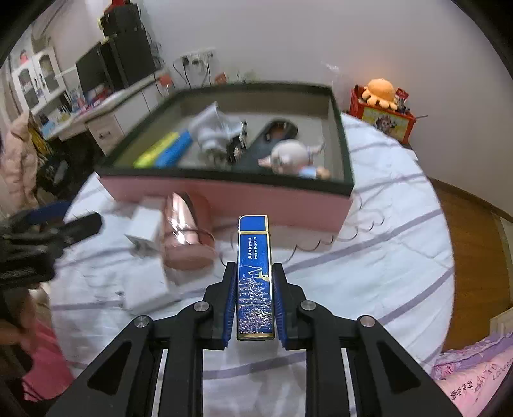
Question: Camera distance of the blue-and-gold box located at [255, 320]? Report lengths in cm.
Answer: about 8.9 centimeters

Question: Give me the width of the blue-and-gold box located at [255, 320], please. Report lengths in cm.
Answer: about 1.8 centimeters

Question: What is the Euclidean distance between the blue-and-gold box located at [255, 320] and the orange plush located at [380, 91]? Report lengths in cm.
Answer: about 102.6 centimeters

